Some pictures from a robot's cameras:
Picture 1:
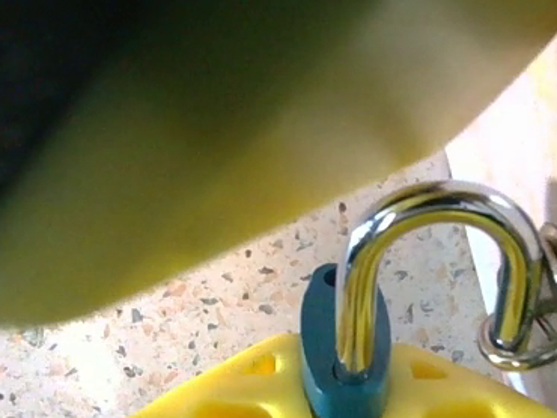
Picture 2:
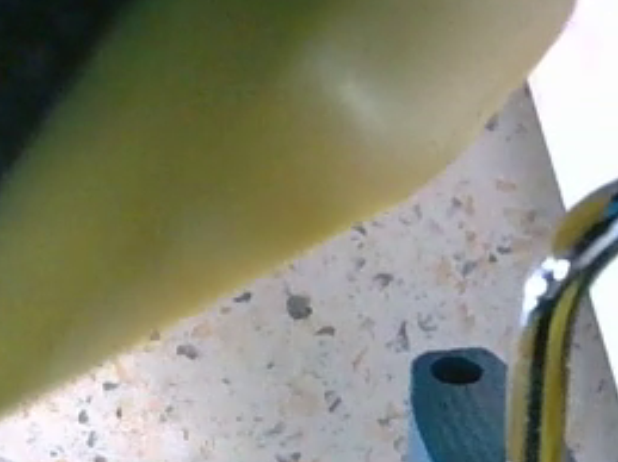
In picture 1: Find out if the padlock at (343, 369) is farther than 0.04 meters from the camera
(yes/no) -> Yes
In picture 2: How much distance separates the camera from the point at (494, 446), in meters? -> 0.071 meters
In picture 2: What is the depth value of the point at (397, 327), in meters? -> 0.132 meters
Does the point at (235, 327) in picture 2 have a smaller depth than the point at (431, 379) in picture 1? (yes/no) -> No
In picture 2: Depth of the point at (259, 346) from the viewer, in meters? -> 0.130 meters
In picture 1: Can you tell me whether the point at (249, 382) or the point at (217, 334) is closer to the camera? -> The point at (249, 382)
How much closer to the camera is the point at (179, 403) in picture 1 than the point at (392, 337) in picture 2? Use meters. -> 0.057 meters
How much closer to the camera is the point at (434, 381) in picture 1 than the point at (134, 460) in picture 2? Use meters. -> 0.055 meters
